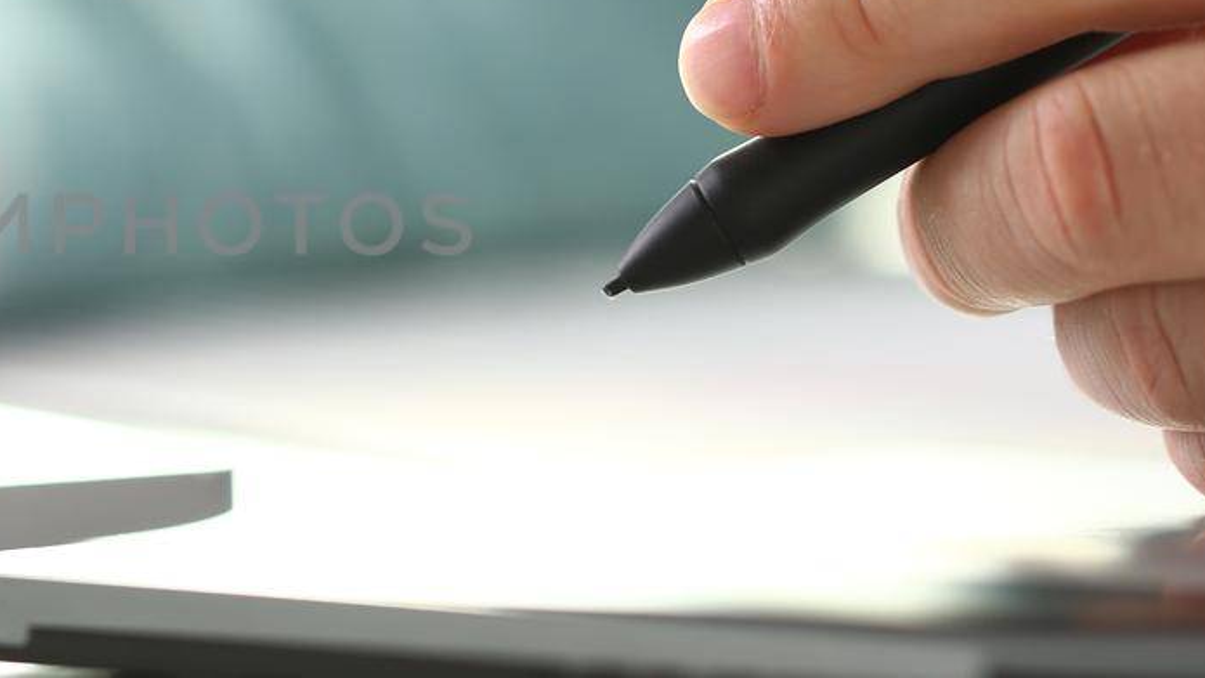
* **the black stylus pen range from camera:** 0.388 meters
